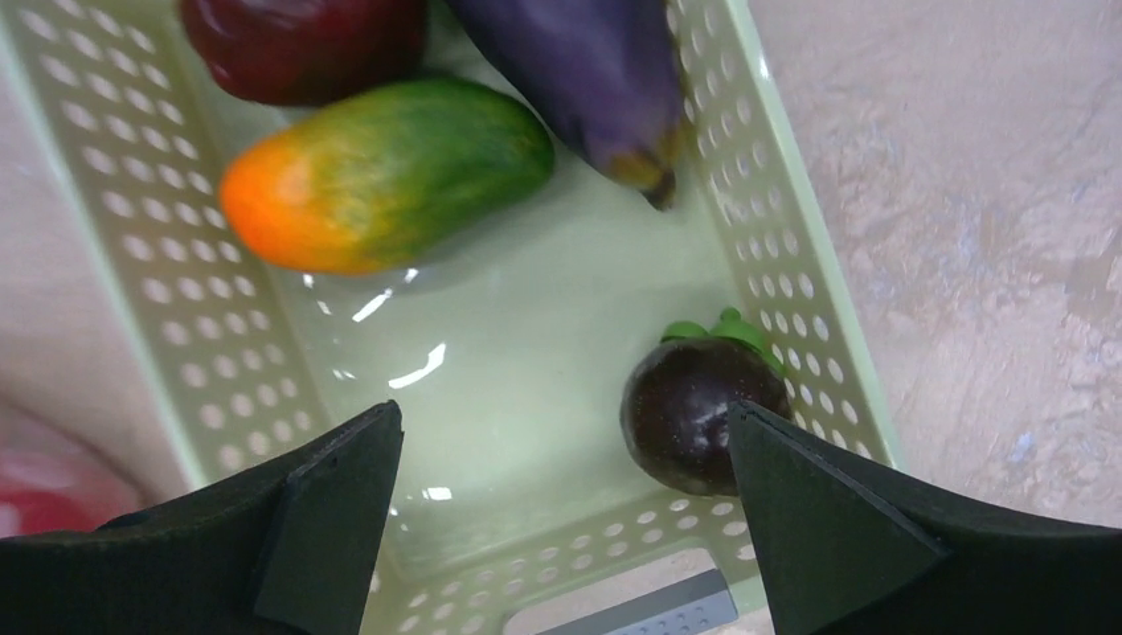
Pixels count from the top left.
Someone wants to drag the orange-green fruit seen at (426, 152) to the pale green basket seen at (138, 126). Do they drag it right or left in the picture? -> left
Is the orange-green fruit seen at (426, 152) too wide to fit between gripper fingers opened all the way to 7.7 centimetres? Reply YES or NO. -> NO
